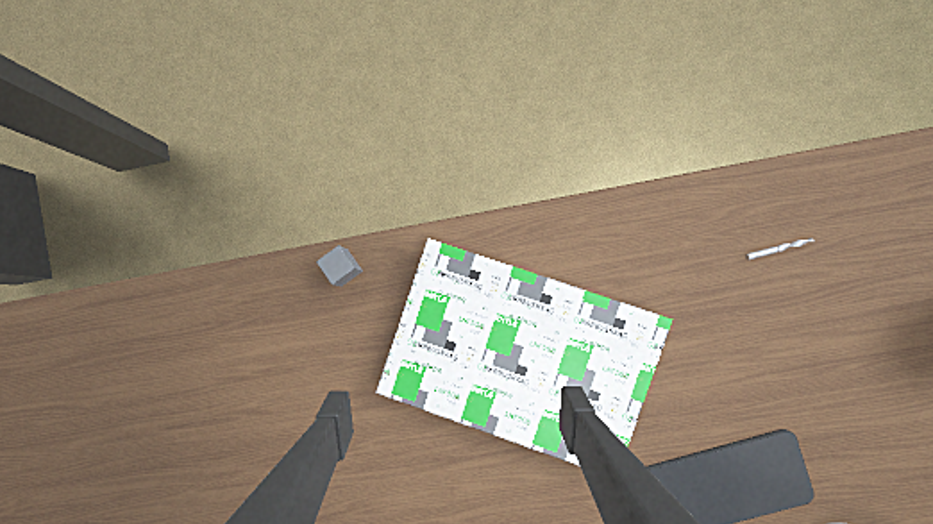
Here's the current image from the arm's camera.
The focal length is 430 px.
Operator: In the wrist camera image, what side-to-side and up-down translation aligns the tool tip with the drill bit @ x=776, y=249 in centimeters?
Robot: 32.1 cm to the right; 0.2 cm up
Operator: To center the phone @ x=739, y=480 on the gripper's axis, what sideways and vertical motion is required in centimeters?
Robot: 28.4 cm to the right; 21.4 cm down
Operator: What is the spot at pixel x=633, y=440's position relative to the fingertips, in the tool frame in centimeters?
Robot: 18.5 cm to the right; 18.7 cm down; 23.9 cm forward
